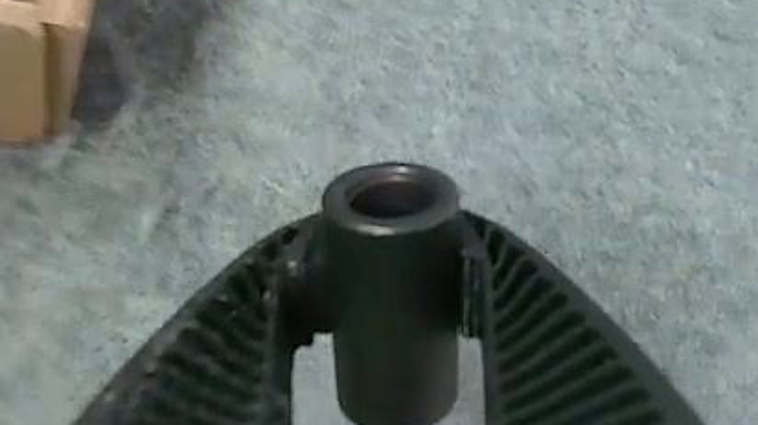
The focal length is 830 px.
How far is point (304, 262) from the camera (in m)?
0.12
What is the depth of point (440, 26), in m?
0.32
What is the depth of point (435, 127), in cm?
30.0
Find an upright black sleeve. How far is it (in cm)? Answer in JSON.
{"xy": [392, 304], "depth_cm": 12.0}
